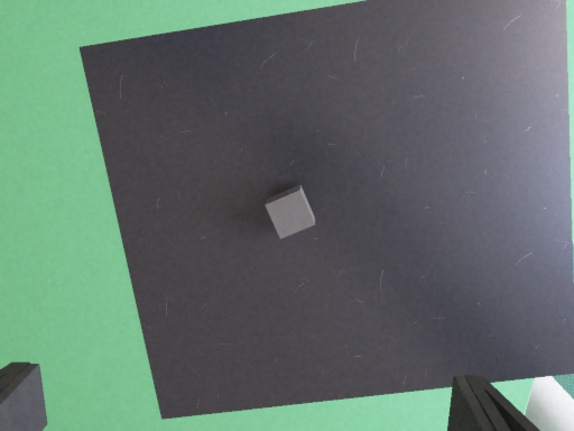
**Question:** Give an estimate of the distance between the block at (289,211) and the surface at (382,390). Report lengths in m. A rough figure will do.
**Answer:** Around 0.16 m, point to point.

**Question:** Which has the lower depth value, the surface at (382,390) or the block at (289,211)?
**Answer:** That would be the block at (289,211).

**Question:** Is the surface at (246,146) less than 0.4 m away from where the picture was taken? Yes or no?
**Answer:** yes

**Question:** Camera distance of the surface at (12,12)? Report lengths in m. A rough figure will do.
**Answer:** Looks like 0.31 m.

